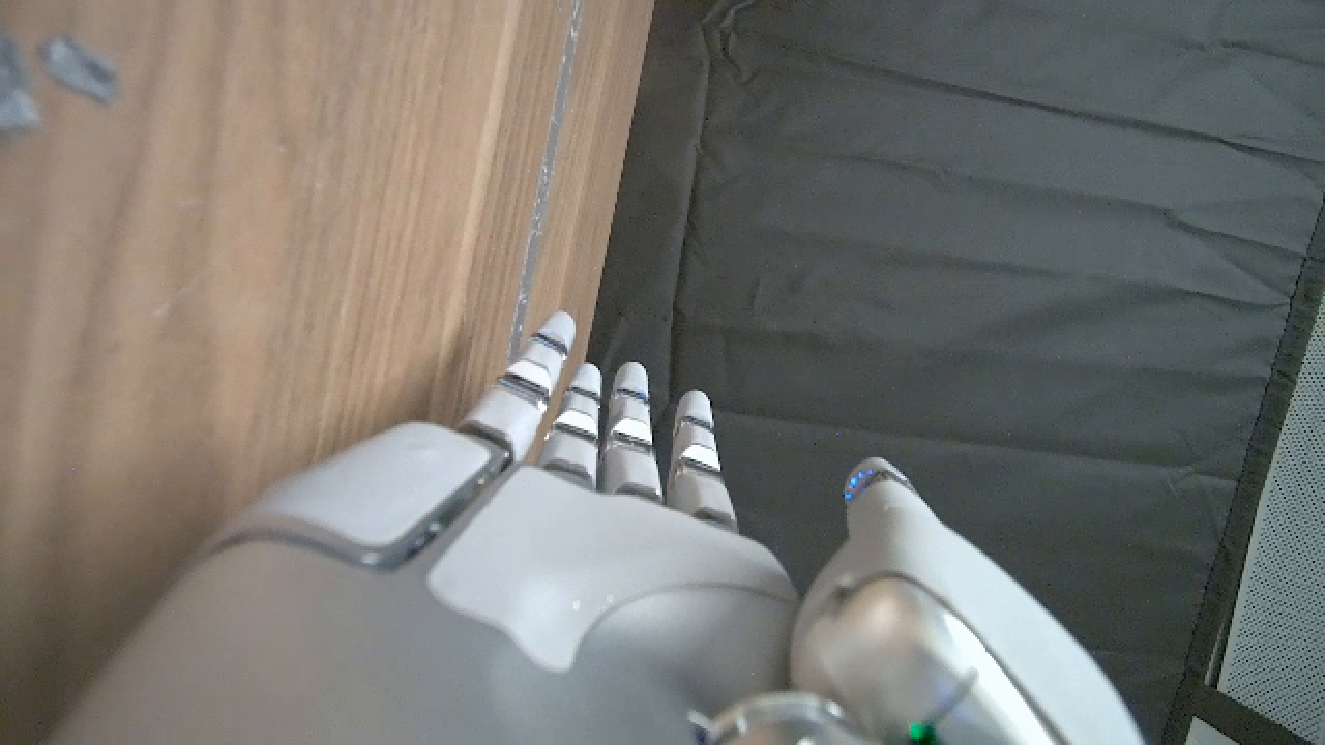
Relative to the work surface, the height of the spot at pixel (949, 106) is 35 cm.
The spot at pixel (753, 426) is 21 cm above the work surface.
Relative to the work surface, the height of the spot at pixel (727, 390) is 17 cm.
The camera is 9 cm above the work surface.
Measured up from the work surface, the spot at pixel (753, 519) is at 23 cm.
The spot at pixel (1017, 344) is 50 cm above the work surface.
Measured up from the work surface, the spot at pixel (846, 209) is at 26 cm.
